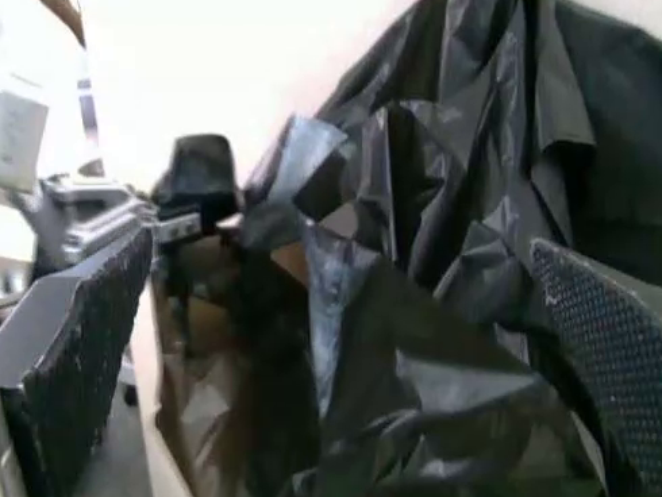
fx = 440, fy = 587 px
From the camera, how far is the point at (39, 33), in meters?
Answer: 1.073
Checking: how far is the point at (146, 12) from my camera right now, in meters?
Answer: 0.530
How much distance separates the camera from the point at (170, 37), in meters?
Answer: 0.519
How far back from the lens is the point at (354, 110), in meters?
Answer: 0.377
